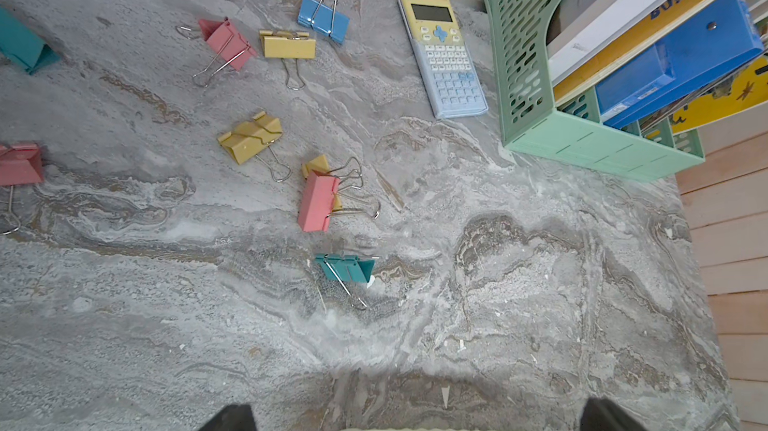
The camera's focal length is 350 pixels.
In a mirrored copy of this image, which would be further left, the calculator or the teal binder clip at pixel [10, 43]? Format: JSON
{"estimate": "the calculator"}
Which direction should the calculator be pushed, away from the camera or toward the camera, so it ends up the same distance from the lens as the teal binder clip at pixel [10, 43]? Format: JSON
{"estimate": "toward the camera"}
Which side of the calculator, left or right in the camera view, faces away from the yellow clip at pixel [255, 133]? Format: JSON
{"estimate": "right"}
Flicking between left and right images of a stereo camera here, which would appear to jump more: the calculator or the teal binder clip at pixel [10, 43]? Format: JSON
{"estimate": "the teal binder clip"}
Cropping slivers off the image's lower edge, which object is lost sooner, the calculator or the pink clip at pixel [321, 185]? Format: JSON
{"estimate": "the pink clip"}
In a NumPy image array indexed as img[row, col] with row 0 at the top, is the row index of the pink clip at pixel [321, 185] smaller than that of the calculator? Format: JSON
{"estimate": "no"}
